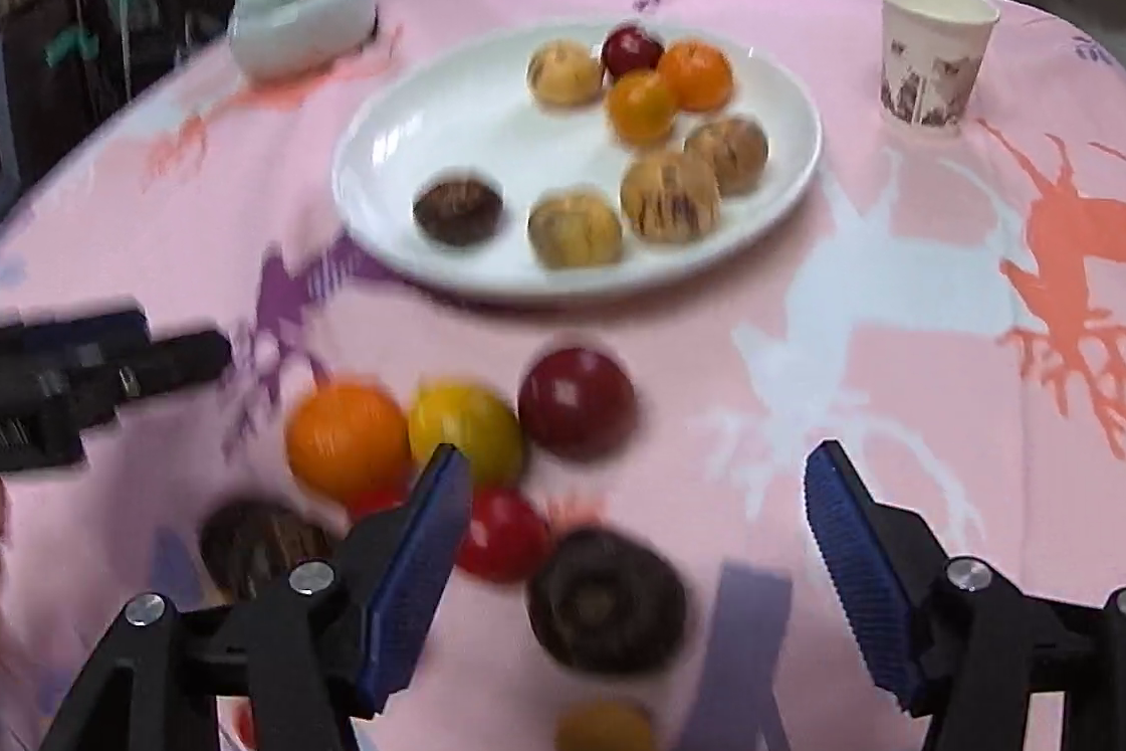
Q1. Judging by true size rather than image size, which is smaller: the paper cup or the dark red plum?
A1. dark red plum

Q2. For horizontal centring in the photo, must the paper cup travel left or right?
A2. left

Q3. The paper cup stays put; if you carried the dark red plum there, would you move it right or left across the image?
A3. right

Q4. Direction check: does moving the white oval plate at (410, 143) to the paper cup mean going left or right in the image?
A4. right

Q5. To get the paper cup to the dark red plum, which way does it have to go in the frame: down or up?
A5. down

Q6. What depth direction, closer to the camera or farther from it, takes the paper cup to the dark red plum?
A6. closer

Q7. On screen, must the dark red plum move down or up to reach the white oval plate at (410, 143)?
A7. up

